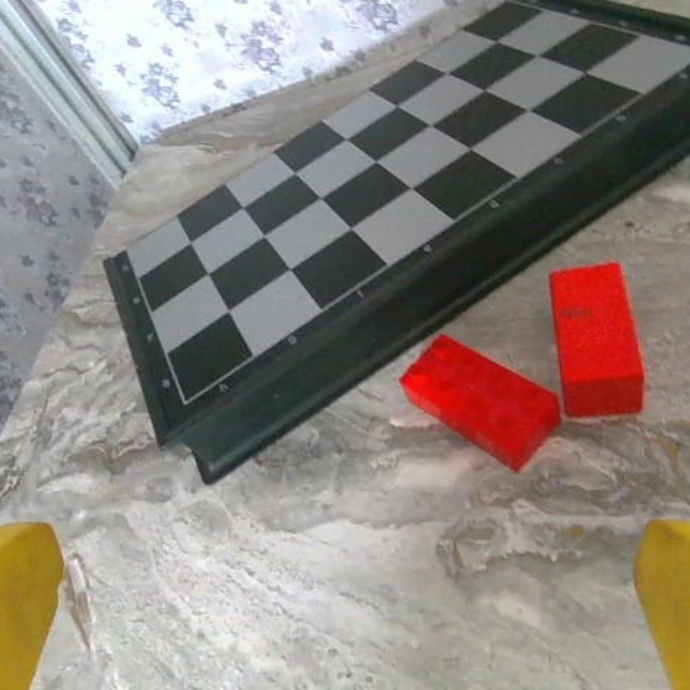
[INFO] lateral correction for the chessboard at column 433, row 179: right by 4.8 centimetres
[INFO] axial distance tip to the chessboard: 24.9 centimetres
[INFO] range to the red blocks from gripper tips: 15.9 centimetres
